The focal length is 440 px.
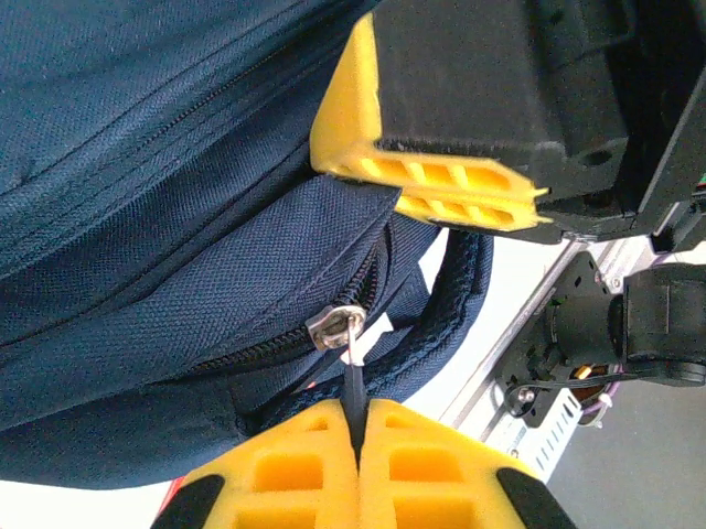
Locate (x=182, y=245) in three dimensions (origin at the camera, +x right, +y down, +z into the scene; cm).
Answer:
(-4.1, -0.4, 10.4)

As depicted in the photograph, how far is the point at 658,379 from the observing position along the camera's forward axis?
12.51 inches

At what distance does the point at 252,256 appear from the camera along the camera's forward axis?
0.101 m

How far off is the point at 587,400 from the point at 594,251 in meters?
0.164

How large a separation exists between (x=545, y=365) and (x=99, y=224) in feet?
1.276

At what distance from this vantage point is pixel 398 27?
97mm

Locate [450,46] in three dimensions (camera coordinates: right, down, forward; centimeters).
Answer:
(2.0, -4.5, 9.0)

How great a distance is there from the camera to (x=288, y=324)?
0.347ft

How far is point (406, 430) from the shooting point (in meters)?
0.077

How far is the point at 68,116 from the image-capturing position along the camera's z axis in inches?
3.73

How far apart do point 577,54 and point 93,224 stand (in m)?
0.107

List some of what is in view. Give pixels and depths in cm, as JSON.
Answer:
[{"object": "student bag", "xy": [166, 165], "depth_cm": 10.5}]

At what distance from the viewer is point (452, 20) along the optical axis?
9.1 centimetres

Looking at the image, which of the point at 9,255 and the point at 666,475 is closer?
the point at 9,255

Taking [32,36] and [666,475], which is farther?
[666,475]

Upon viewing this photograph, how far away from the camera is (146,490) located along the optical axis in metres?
0.219

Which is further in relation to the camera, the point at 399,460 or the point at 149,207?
the point at 149,207

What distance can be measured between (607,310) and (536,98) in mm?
344
